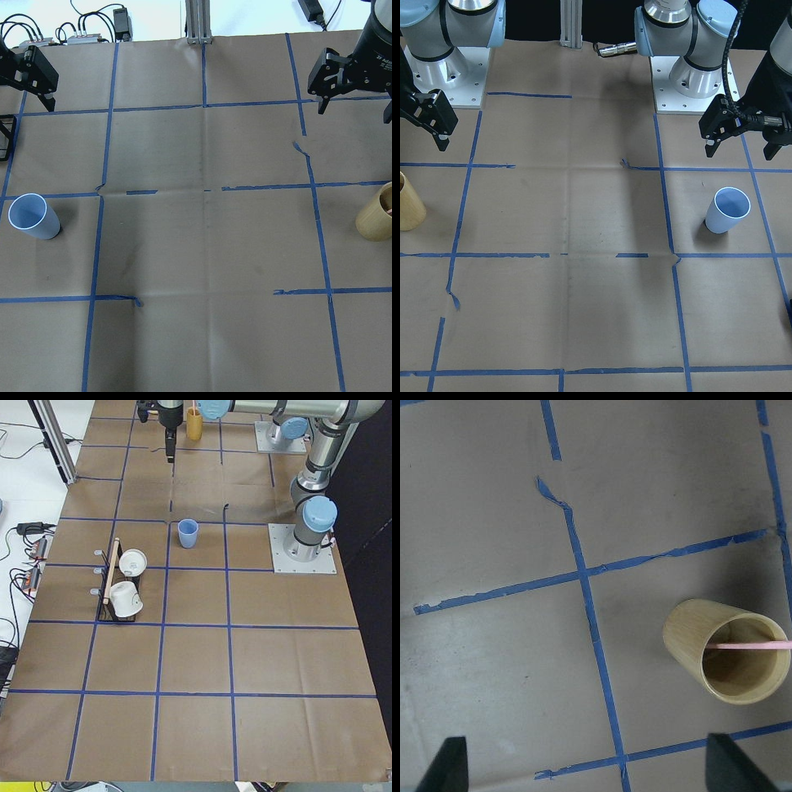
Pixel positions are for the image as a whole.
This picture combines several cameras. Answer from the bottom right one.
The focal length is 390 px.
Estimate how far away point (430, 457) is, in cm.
45.2
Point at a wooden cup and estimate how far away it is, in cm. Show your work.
Pixel: (726, 661)
Edge pixels: (663, 635), (788, 672)
Span in pixels = √((788 − 663)² + (672 − 635)²) = 130 px
Actual span ≈ 13.7 cm
Distance from the camera = focal length × actual span / span in pixels = 390 × 13.7 / 130 = 41.1 cm
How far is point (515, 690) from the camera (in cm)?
48.3
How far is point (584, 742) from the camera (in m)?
0.490
